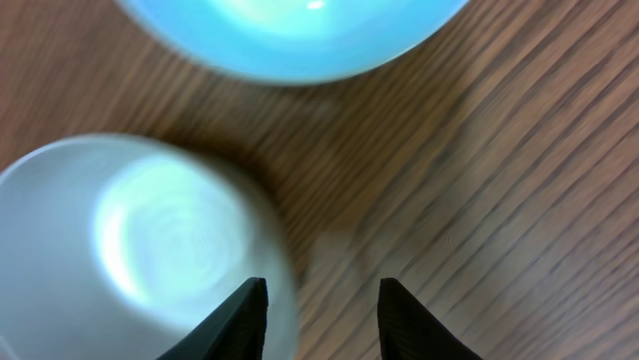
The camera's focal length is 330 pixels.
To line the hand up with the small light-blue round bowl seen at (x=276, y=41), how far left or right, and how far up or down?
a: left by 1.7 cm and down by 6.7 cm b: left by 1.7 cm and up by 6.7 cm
b

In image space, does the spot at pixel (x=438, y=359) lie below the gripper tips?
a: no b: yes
b

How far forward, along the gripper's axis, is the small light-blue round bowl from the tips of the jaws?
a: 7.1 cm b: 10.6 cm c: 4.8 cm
a

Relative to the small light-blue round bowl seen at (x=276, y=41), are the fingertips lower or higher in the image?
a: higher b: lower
b

